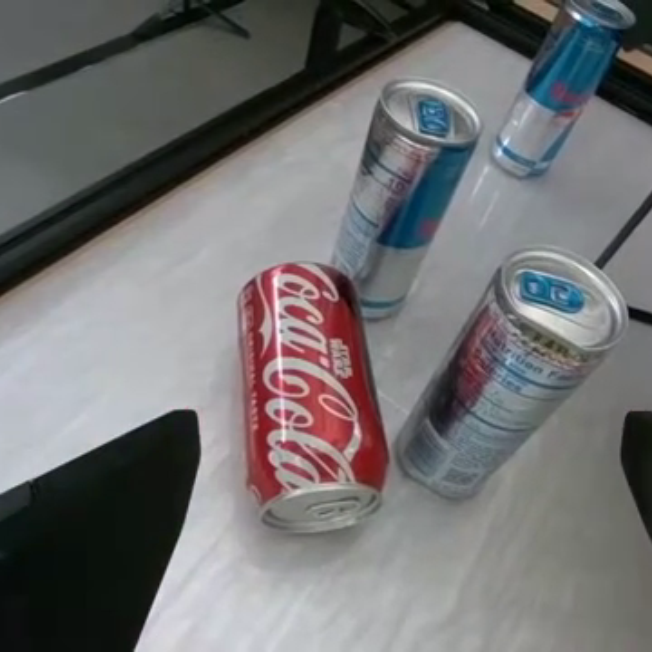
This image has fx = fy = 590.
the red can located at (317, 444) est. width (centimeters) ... 5.7
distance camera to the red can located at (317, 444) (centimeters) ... 23.9
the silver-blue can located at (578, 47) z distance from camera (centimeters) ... 41.6
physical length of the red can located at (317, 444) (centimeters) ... 12.7
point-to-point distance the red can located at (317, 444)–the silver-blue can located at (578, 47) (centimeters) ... 35.2
